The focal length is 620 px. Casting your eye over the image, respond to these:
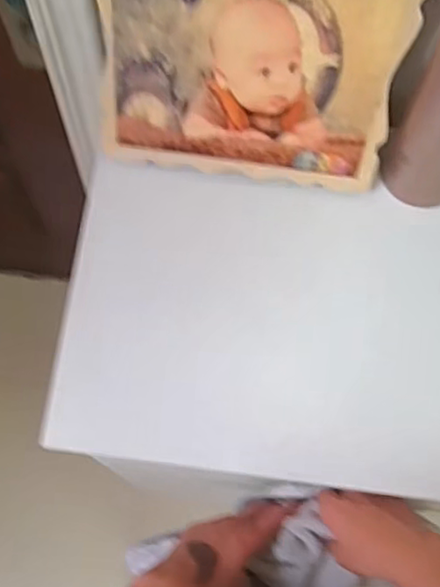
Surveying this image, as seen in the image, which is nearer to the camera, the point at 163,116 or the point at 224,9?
the point at 224,9

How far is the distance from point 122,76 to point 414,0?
252 millimetres

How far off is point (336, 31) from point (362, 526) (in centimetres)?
42.3

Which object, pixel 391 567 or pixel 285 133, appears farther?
pixel 285 133

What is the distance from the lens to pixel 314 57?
0.57 metres

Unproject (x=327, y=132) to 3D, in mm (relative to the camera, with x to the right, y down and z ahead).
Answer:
(99, -144, 606)

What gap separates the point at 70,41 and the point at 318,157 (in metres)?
0.27

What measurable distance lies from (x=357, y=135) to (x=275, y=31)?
4.63 inches

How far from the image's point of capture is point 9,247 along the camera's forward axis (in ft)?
4.89

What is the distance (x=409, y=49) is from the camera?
552 millimetres

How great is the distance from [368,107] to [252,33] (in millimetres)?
121

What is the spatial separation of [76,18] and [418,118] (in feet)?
1.07

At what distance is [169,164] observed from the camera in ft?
2.13

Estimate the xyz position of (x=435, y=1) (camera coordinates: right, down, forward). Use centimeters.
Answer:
(16.8, -22.4, 53.0)

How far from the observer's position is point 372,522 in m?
0.53

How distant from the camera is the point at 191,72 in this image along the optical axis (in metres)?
0.58

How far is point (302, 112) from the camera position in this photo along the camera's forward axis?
59.8 centimetres

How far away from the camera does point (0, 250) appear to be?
1504mm

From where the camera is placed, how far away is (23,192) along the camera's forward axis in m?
1.33

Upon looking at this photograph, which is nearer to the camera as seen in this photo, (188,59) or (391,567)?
(391,567)

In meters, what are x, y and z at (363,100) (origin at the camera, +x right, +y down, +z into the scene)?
(0.126, -0.166, 0.584)
